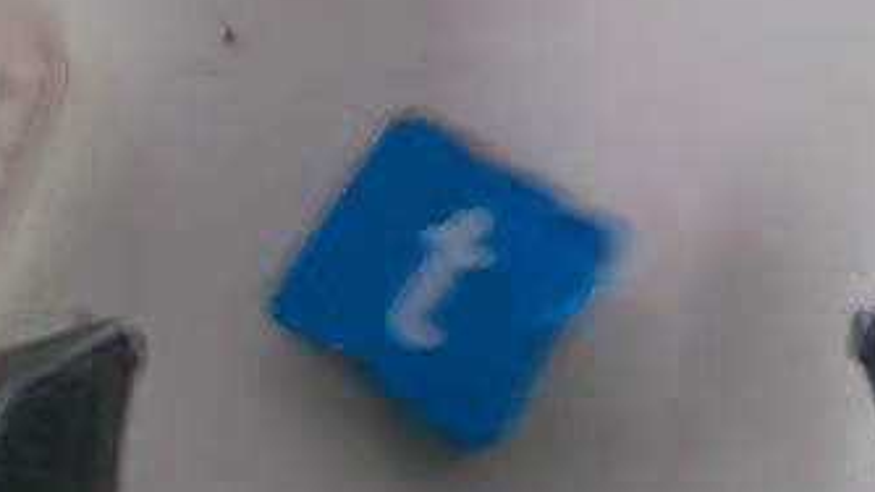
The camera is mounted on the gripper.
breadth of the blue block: 30 millimetres
